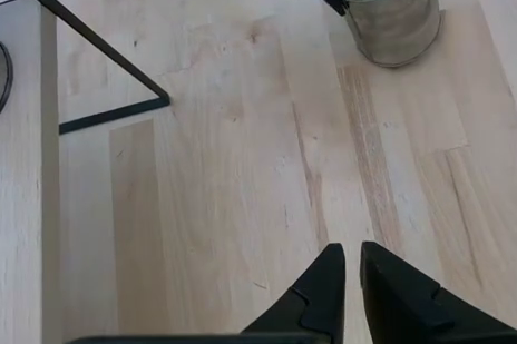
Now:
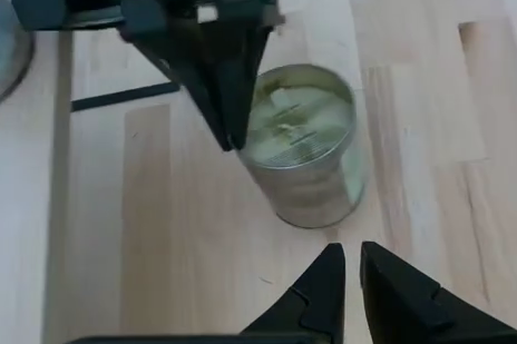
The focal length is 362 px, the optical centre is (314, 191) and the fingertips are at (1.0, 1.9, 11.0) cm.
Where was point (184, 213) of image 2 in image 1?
[173, 224]
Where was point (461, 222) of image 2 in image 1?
[448, 209]
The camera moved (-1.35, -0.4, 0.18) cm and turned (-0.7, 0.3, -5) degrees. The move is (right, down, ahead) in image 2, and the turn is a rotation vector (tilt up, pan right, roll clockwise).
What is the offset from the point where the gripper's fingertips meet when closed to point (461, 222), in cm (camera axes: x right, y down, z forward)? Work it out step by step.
In image 1: (448, 209)
Lens distortion: small
With the camera's turn undone = (448, 209) rotated by (0.7, -0.3, 5) degrees = (444, 216)
Parallax in x = 444 - 461 = -17 px
Pixels from centre = 444 - 314 = 130 px
Depth = (focal length * move right - pixels from centre * move ahead) / parallax = (362 * (-1.35) - 130 * 0.18) / (-17) = (-488.7 - 23.4) / (-17) = -512.1 / (-17) = 30.1 cm
Right of the camera = (x - centre x) * depth / focal length = (461 - 314) * 30.1 / 362 = 12.2 cm
Down from the camera = (y - centre y) * depth / focal length = (222 - 191) * 30.1 / 362 = 2.6 cm
Offset = (right, down, depth) - fingertips = (12.2, 2.6, 30.1) - (1.0, 1.9, 11.0) = (11.2, 0.7, 19.1) cm
Between the fingers? no
